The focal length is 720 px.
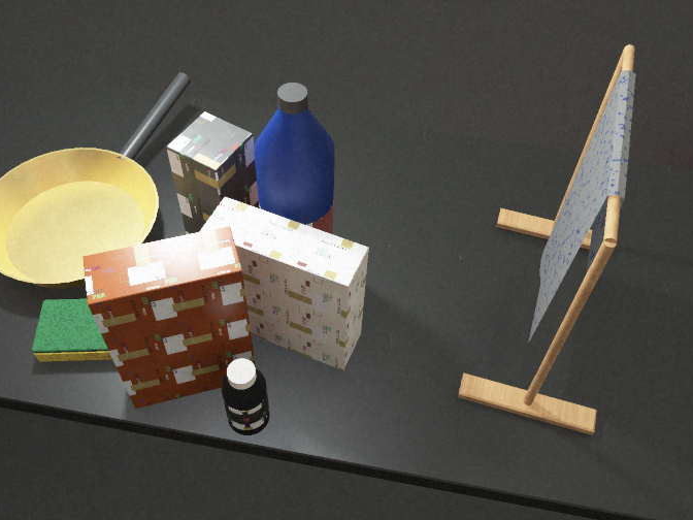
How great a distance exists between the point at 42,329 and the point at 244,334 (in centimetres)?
27.2

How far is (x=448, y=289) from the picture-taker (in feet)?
3.167

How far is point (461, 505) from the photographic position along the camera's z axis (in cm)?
139.6

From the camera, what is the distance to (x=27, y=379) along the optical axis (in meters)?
0.866

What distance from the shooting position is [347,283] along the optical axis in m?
0.744

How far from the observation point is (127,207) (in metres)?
1.028

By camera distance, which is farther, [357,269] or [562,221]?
[562,221]

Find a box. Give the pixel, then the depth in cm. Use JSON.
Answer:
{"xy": [171, 313], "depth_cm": 72.0}

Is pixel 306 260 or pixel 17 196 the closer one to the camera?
pixel 306 260

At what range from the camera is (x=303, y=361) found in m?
0.893

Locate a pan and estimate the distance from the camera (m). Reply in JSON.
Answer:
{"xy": [70, 207], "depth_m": 1.025}

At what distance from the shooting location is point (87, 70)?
2.138 m

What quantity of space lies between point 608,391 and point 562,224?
0.216 metres

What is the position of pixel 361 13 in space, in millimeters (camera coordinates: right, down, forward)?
(49, -799, 2352)

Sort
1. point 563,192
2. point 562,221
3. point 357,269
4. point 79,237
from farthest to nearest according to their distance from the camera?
point 563,192 > point 79,237 > point 562,221 > point 357,269

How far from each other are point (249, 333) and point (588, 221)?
1.219ft

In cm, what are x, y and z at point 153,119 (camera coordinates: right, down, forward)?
(-28.5, -20.7, 106.4)

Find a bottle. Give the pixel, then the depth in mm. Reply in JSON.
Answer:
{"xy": [245, 397], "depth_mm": 768}

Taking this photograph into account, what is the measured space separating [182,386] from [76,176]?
1.307 ft

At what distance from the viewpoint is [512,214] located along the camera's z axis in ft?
3.391
